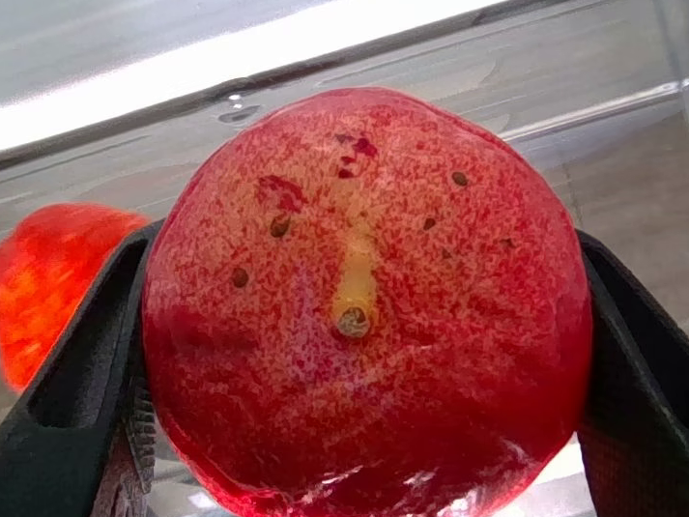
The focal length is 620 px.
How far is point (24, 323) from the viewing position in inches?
7.90

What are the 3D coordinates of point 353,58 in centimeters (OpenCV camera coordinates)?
(0.4, -10.6, 33.2)

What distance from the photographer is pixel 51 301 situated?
0.197 m

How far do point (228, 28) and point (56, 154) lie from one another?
121 millimetres

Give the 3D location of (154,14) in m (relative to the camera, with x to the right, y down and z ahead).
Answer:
(-0.088, -0.113, 0.284)

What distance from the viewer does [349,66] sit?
0.333 meters

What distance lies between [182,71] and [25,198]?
0.366 ft

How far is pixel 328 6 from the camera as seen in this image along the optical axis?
29.7 cm

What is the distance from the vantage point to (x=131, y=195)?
12.87 inches

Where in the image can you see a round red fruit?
[363,317]

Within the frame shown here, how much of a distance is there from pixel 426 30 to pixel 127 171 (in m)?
0.175

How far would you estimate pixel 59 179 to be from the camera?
13.00 inches

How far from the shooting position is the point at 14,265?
0.660 feet

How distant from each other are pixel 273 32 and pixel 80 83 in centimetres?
9.6

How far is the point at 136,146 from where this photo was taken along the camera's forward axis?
0.335 meters
